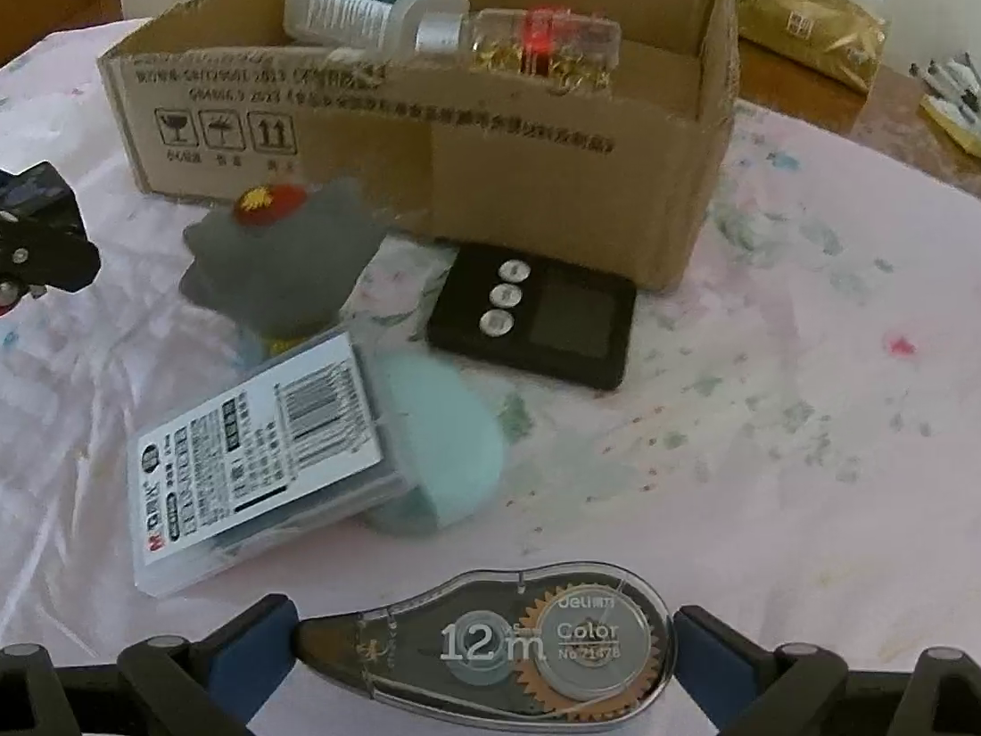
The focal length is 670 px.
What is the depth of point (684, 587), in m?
0.185
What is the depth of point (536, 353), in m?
0.219
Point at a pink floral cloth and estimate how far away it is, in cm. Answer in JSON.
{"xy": [820, 425], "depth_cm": 21.9}
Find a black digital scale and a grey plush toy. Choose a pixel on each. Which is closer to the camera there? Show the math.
Black digital scale: at (534, 313), depth: about 22.8 cm
Grey plush toy: at (291, 258), depth: about 16.9 cm
Depths: 16.9 < 22.8
Answer: grey plush toy
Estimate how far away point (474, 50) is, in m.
0.258
